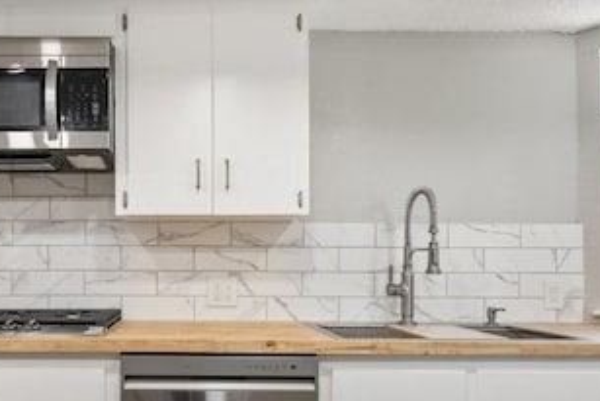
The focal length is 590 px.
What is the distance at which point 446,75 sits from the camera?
3.01 metres

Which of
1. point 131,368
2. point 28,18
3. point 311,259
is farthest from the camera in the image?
point 311,259

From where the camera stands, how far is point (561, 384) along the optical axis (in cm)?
212

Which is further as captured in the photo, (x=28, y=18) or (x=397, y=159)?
(x=397, y=159)

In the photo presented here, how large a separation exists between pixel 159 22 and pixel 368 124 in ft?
3.59

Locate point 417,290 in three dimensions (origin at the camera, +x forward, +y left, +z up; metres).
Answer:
(2.84, -0.52, -0.43)

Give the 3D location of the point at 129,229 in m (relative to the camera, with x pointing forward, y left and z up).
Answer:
(2.59, 0.78, -0.13)

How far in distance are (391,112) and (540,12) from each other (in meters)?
0.71

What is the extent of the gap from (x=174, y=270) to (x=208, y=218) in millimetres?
302

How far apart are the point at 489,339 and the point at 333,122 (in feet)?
4.05

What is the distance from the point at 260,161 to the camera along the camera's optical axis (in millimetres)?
2418

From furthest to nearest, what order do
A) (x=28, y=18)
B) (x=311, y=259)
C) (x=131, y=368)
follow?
(x=311, y=259)
(x=28, y=18)
(x=131, y=368)

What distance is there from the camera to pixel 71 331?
195cm

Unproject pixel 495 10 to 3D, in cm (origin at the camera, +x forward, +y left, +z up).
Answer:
(282, -80, 80)

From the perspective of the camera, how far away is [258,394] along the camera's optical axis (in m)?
1.93

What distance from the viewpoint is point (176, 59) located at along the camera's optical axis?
239 cm

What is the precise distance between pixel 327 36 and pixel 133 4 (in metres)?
0.96

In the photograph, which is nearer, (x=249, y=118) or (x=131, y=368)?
(x=131, y=368)

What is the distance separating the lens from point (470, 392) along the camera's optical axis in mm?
2072

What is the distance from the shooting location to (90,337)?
6.18ft

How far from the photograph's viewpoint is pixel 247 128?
7.94 ft

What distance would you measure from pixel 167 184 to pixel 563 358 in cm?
155

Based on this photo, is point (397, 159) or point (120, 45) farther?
point (397, 159)
